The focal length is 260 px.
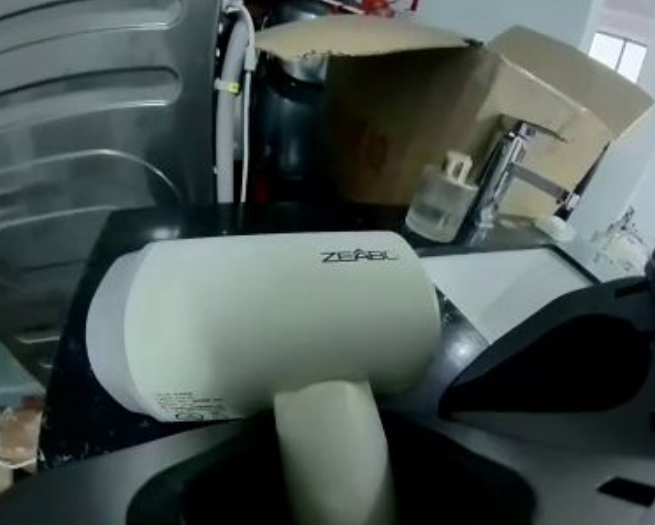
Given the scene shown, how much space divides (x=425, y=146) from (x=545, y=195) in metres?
0.362

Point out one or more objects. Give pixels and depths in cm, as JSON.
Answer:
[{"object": "hair dryer", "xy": [264, 318], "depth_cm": 8.0}]

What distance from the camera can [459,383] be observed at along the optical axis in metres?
0.112

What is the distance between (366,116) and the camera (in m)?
0.518

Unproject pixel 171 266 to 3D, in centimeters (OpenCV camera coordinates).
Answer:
(-5.4, 0.1, 8.5)

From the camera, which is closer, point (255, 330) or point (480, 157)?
point (255, 330)

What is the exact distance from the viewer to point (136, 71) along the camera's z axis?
9.60 inches

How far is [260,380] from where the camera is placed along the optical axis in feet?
0.260

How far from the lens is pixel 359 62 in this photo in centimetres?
50.3

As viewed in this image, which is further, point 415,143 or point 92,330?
point 415,143

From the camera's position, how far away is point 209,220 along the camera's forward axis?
9.83 inches

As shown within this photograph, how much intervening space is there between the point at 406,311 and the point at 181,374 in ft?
0.261

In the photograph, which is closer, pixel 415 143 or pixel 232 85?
pixel 232 85

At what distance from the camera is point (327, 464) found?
6.3cm

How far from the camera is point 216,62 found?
0.942 feet

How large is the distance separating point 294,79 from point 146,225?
1.163 m

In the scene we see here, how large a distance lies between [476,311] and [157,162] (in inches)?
17.24

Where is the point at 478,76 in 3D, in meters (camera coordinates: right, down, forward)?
(0.202, -0.257, 0.294)
